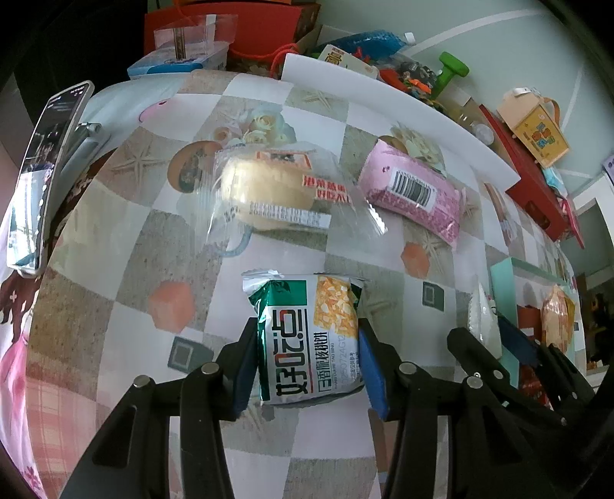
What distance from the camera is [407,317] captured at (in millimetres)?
154

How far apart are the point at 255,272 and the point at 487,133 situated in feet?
1.50

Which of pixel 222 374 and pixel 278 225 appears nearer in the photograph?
pixel 222 374

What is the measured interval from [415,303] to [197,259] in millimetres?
152

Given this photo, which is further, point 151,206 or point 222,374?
point 151,206

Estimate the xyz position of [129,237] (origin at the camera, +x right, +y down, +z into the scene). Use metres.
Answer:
(-0.115, -0.017, 0.122)

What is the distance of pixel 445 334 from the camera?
0.519 ft

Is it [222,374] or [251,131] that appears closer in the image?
[222,374]

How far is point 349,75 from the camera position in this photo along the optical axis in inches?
8.30

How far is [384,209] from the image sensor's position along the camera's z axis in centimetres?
18.1

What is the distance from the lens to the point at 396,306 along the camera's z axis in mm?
155

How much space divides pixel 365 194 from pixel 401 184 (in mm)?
28

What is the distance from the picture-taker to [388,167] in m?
0.16

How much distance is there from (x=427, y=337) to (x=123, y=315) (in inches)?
8.11

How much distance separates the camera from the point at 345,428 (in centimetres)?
11.8

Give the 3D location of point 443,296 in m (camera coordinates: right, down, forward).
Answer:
(0.113, 0.027, 0.170)

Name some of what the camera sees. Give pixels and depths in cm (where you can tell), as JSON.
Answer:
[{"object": "phone", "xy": [42, 180]}, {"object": "table", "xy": [114, 238], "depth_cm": 11.6}, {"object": "pink pillow pack", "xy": [415, 195], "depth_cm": 15.6}]

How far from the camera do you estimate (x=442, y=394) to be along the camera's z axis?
0.07m
